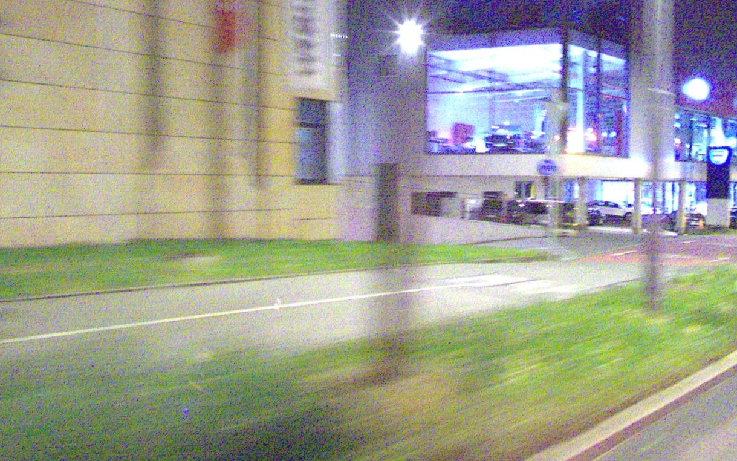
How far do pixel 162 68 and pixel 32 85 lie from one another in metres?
2.87

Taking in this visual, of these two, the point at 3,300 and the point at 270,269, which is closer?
the point at 3,300

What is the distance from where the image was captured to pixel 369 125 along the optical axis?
29.9 metres

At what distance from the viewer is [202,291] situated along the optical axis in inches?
307

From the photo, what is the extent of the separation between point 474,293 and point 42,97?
903 cm

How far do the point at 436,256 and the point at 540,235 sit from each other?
38.2 feet

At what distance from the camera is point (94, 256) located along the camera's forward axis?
27.1ft

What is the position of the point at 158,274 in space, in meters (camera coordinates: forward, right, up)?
(8.33, -2.99, -0.61)

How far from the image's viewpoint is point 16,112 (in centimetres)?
1093

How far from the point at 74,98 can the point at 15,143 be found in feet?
4.85

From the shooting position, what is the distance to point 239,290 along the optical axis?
8.05 metres

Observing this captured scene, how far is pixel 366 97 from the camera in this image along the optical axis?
97.8 ft

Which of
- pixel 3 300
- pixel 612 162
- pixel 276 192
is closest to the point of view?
pixel 3 300

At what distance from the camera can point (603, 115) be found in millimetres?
29780

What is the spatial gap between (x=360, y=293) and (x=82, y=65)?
7.94m

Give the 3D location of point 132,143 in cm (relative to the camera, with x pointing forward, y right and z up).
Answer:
(1268, -521, 182)

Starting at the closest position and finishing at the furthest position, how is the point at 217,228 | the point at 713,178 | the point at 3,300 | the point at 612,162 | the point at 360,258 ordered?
the point at 3,300, the point at 360,258, the point at 217,228, the point at 612,162, the point at 713,178

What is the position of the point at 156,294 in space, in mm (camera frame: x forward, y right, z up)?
(7418, -2686, -788)

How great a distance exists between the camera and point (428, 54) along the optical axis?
13.1ft

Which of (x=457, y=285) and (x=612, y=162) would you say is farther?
(x=612, y=162)

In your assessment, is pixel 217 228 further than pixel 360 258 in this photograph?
Yes

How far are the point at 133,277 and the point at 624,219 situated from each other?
4837cm

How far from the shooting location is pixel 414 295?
8.42 m
